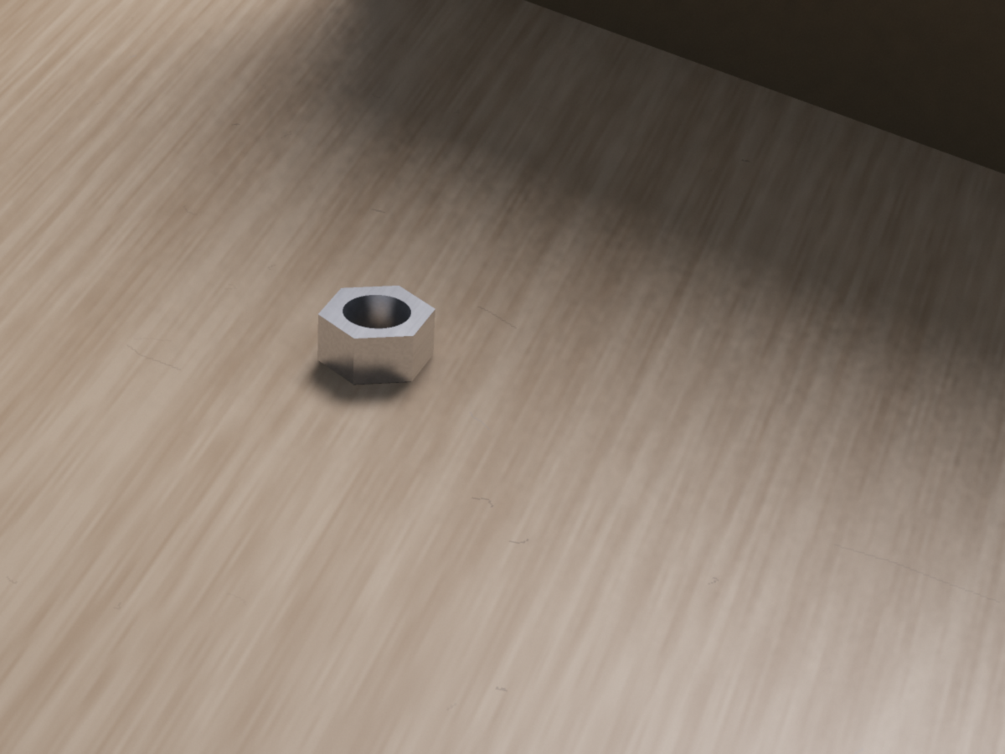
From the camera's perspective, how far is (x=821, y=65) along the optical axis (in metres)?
0.65

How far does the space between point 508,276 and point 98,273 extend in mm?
82

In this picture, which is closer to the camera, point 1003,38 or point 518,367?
point 518,367

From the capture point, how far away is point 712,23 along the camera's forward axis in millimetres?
662

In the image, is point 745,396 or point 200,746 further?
point 745,396

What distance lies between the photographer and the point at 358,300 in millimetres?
546

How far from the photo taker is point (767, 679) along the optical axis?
0.46 meters

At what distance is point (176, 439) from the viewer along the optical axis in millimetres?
518

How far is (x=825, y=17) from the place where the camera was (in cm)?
64.1

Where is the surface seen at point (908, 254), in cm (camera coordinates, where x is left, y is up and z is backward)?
(-8.4, 2.5, -59.3)

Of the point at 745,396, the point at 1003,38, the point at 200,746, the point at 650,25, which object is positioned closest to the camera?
the point at 200,746

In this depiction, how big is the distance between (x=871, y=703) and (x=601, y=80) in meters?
0.23

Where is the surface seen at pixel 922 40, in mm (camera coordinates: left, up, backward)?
(-92, 73, -627)

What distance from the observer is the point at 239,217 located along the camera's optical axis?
0.59 meters

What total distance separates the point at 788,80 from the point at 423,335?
0.15m

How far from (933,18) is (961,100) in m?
0.02

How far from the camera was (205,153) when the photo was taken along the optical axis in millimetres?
617

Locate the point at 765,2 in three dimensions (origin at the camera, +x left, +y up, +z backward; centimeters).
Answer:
(-6.0, 8.5, -65.0)

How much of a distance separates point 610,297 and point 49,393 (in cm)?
11.4

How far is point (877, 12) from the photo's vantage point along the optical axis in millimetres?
632

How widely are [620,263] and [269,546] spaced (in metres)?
0.12

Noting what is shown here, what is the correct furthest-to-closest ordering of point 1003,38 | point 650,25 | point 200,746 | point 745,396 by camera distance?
1. point 650,25
2. point 1003,38
3. point 745,396
4. point 200,746
